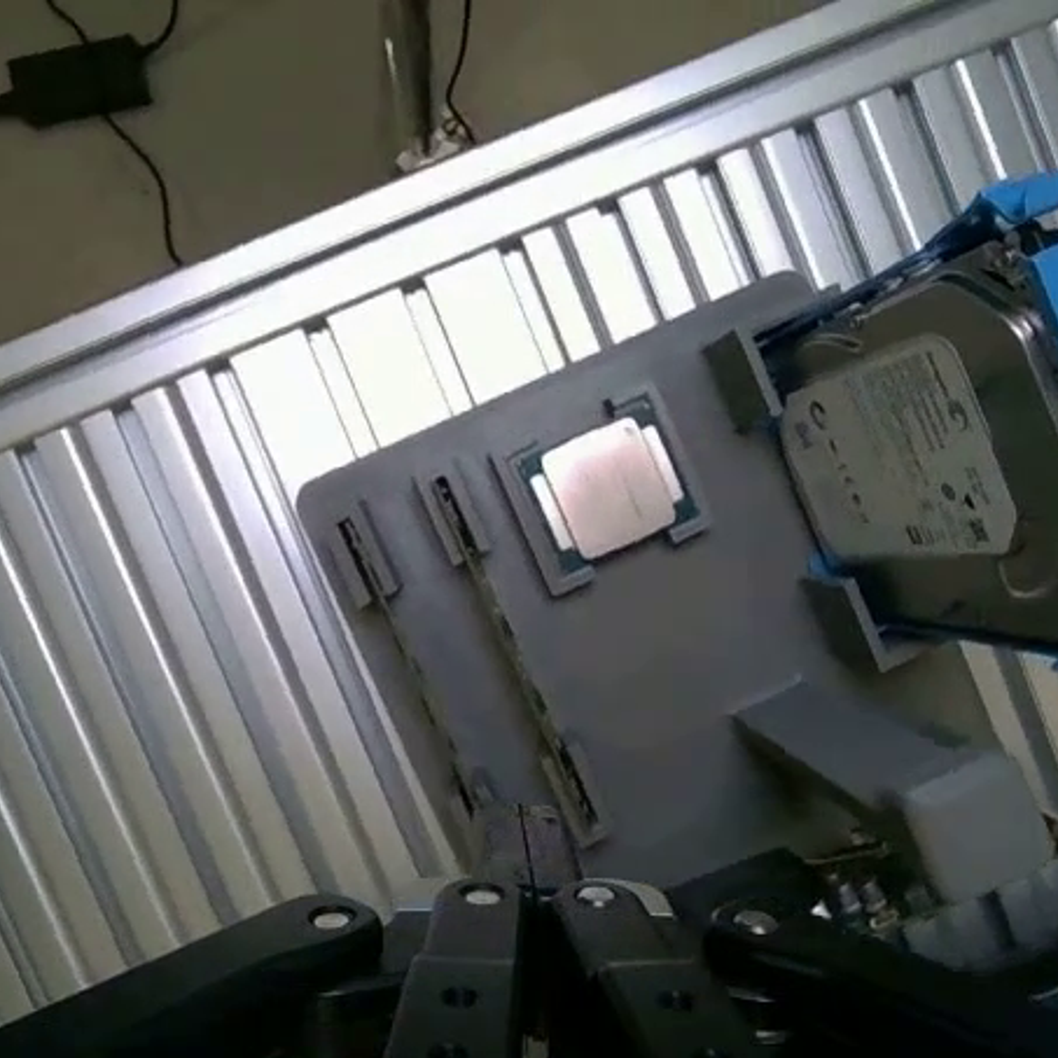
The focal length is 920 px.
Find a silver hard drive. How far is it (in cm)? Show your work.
Position in the image: (954, 482)
Edge pixels: (876, 303), (1024, 641)
Span in pixels = sqrt((1024 - 876)^2 + (641 - 303)^2) = 369 px
Physical span ≈ 9.9 cm
Distance from the camera = focal length * physical span / span in pixels = 920 * 9.9 / 369 = 24.7 cm
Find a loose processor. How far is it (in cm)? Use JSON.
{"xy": [620, 491], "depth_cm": 33.0}
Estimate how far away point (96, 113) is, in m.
1.184
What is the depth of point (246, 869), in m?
0.352
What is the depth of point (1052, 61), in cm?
34.9
